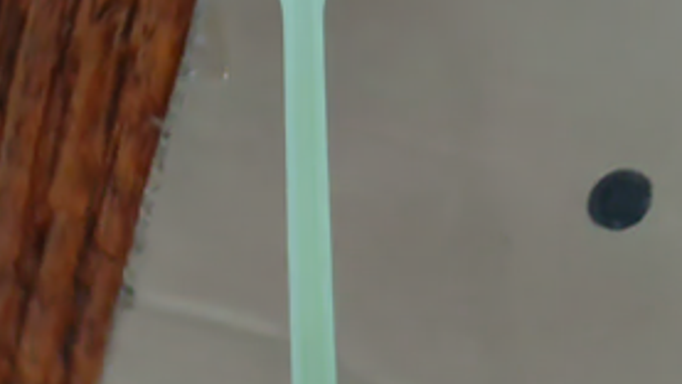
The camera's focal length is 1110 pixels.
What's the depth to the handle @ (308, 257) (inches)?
approx. 6.5 inches
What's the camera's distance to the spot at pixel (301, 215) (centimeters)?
approx. 16.6 centimeters
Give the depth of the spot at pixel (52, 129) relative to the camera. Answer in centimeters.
approx. 36.5 centimeters
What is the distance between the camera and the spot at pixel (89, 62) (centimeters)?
approx. 36.3 centimeters
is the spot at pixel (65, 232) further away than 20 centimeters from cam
yes
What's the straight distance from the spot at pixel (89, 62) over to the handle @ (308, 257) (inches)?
approx. 8.6 inches
